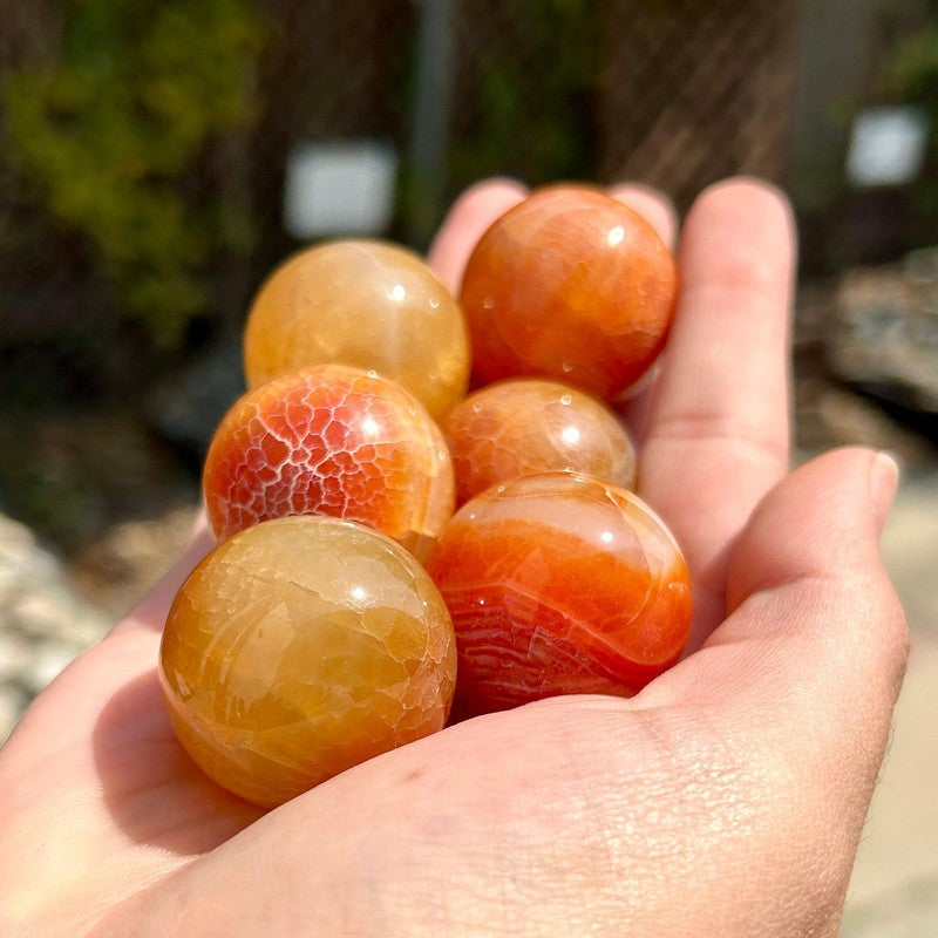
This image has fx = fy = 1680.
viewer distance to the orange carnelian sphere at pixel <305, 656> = 170 millimetres
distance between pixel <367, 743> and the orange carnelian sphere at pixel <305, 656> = 11 millimetres
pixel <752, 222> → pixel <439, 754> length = 111 millimetres
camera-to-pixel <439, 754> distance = 165 millimetres
